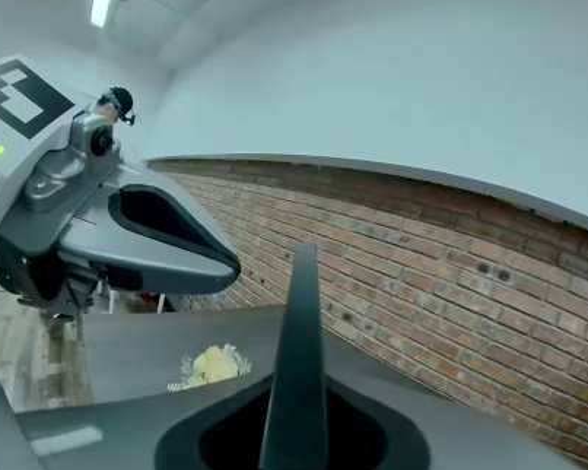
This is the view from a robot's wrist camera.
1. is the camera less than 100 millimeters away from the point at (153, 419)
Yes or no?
No.
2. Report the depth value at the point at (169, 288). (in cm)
11.8 centimeters.
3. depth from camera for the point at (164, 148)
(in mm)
2413 millimeters.
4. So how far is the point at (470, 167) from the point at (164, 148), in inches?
115.3 inches.
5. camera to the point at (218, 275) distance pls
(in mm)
131 millimeters.
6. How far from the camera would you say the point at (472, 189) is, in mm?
586 millimeters.
